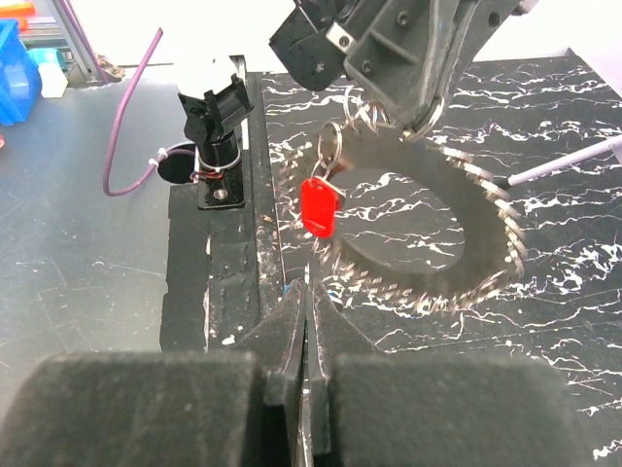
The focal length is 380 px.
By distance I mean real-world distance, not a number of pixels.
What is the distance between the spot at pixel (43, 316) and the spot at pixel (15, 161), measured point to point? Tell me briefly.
Around 316 mm, point to point.
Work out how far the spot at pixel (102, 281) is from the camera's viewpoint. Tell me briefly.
About 493 mm from the camera.
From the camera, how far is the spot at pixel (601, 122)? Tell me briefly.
699 mm from the camera.
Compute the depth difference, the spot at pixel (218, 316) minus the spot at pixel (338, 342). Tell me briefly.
About 384 mm.
